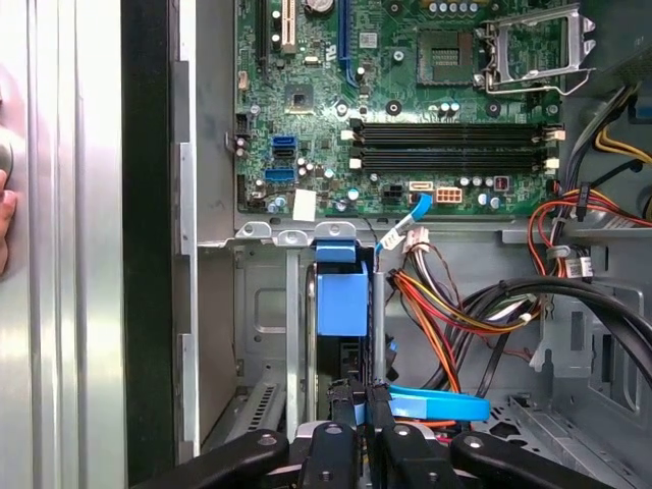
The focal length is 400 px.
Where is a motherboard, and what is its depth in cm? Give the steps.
Location: (365, 109)
Edge pixels: (235, 108), (560, 108)
Size in the image = 560 - 235 = 325 px
True size ≈ 24.5 cm
Depth = focal length * true size / size in the image = 400 * 24.5 / 325 = 30.2 cm
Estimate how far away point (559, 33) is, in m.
0.290
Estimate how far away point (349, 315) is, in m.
0.170
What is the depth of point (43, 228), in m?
0.335
